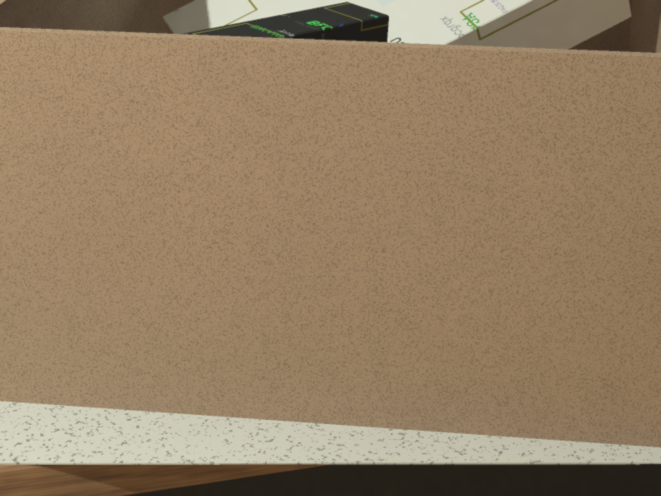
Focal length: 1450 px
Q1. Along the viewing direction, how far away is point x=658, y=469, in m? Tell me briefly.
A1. I'd say 1.876 m.

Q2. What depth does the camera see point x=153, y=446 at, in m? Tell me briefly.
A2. Roughly 0.796 m.

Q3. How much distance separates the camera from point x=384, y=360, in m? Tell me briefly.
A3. 0.799 m from the camera.

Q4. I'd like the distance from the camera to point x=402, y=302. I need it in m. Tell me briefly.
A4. Point x=402, y=302 sits about 0.783 m away.

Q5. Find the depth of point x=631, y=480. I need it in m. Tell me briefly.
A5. That's 1.870 m.

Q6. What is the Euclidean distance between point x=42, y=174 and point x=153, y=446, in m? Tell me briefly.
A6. That's roughly 0.160 m.

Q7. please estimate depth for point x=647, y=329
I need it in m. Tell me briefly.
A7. The camera is 0.771 m from point x=647, y=329.

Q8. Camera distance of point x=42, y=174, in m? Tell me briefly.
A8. That's 0.780 m.

